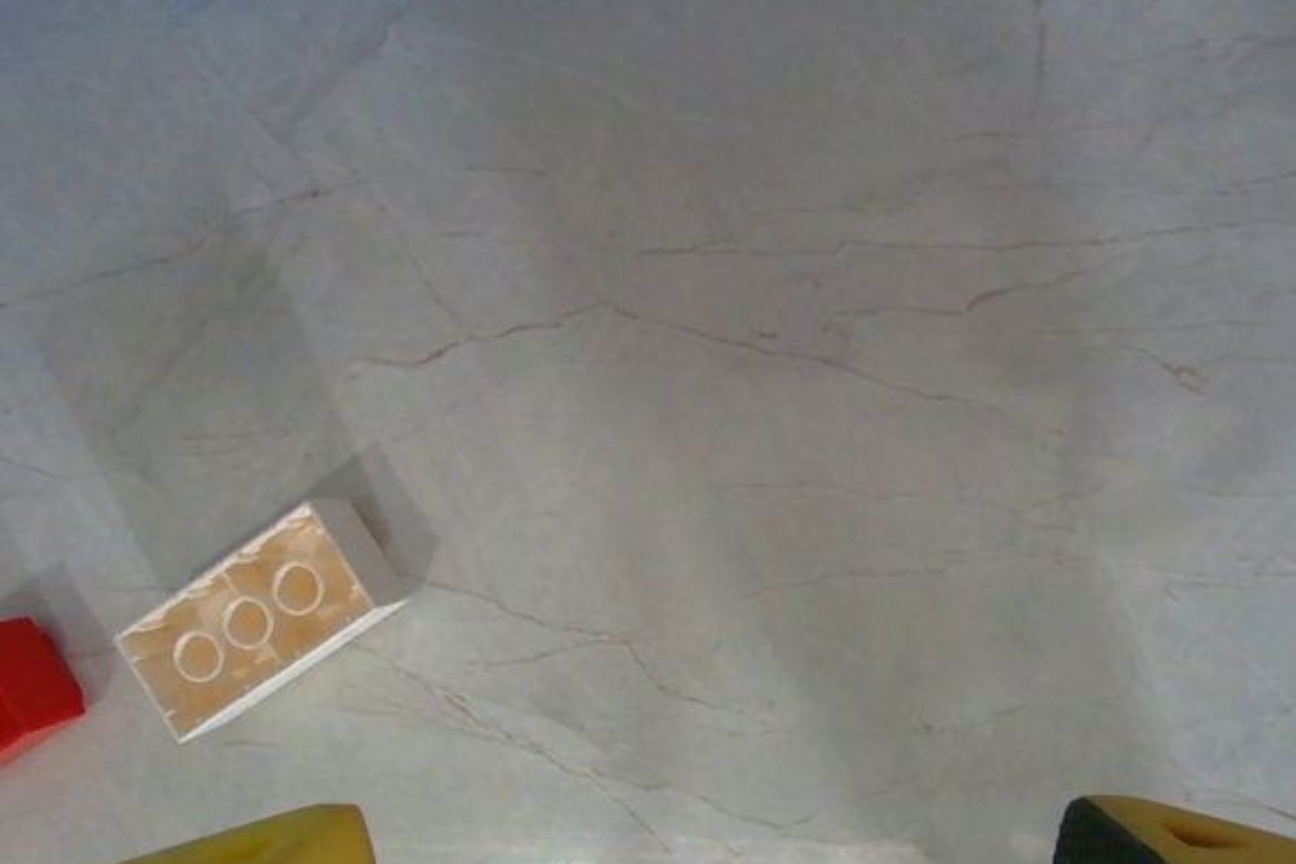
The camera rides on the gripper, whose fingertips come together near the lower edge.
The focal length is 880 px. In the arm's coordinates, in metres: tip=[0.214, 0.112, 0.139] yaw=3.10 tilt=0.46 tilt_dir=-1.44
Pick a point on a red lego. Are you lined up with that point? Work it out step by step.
Red lego: at (41, 696)
Spot straight below the gripper: (758, 655)
Error right in the image ≈ -0.190 m
Error up in the image ≈ -0.009 m
Image right, in the arm's axes = (cos(yaw), sin(yaw)) = (cos(3.10), sin(3.10)) = (-0.999, 0.042)
Image up, in the arm's axes = (-sin(yaw), cos(yaw)) = (-0.042, -0.999)
Move = error right × image right + error up × image up = -0.190 × (-0.999, 0.042) + (-0.009) × (-0.042, -0.999) = (0.190, 0.001) m
Goal = tip + move = (0.214, 0.112) + (0.190, 0.001) = (0.404, 0.113) m
Length of the move = √(0.190² + 0.001²) = 0.190 m
Lined up (within 0.02 m)? 0.190 ≥ 0.02, so no
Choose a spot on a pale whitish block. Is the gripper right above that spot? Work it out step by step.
Pale whitish block: at (314, 583)
Spot straight below the gripper: (758, 655)
Error right in the image ≈ -0.107 m
Error up in the image ≈ 0.021 m
Image right, in the arm's axes = (cos(yaw), sin(yaw)) = (cos(3.10), sin(3.10)) = (-0.999, 0.042)
Image up, in the arm's axes = (-sin(yaw), cos(yaw)) = (-0.042, -0.999)
Move = error right × image right + error up × image up = -0.107 × (-0.999, 0.042) + 0.021 × (-0.042, -0.999) = (0.106, -0.025) m
Goal = tip + move = (0.214, 0.112) + (0.106, -0.025) = (0.320, 0.087) m
Length of the move = √(0.106² + (-0.025)²) = 0.109 m
Lined up (within 0.02 m)? 0.109 ≥ 0.02, so no
